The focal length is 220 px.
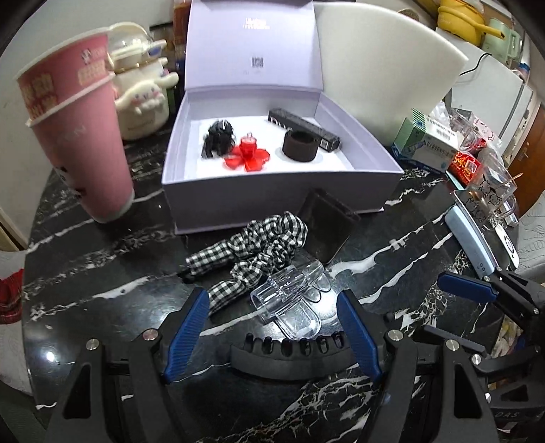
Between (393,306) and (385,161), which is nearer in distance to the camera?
(393,306)

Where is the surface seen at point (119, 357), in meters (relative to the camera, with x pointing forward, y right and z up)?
(0.055, -0.060, -0.052)

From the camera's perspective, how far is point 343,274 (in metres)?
0.175

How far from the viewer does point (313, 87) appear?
30.9 centimetres

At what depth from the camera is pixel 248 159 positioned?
240 millimetres

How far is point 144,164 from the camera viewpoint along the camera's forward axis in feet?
0.776

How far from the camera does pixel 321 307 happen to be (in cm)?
15.5

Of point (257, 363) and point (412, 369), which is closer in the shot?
point (412, 369)

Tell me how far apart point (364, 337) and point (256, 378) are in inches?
3.45

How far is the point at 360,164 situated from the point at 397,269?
0.140 meters

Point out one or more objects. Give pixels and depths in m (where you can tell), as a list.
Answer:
- black-and-white gingham scrunchie (258,253): 0.156 m
- clear plastic hair clip (289,299)
- lilac box (272,196): 0.174 m
- long black stick box (304,126): 0.286 m
- dark see-through square cup (328,225)
- black comb-like clip (289,355): 0.115 m

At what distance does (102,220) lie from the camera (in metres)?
0.172

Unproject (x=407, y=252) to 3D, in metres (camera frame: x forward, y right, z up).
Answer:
(0.198, 0.145, -0.031)

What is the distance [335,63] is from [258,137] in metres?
0.194

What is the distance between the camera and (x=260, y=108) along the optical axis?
1.046 ft

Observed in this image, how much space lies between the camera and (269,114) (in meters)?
0.310

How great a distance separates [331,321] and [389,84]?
0.344 m

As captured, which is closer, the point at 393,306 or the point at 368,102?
the point at 393,306
